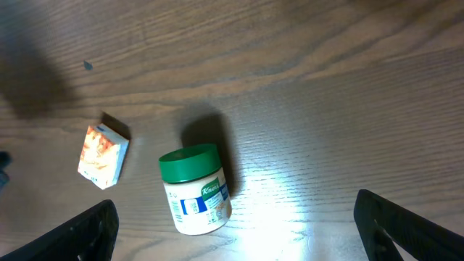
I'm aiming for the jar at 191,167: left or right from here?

Left

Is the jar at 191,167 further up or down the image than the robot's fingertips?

Up

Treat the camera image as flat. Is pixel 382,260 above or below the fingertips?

Below

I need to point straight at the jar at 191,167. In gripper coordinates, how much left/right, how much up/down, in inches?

Left: 1.5 inches, down: 2.3 inches

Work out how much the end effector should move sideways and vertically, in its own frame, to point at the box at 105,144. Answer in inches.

Left: 6.2 inches, down: 2.7 inches

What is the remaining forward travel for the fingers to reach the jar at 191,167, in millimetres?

Approximately 122 millimetres

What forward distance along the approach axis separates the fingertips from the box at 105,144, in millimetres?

Approximately 188 millimetres

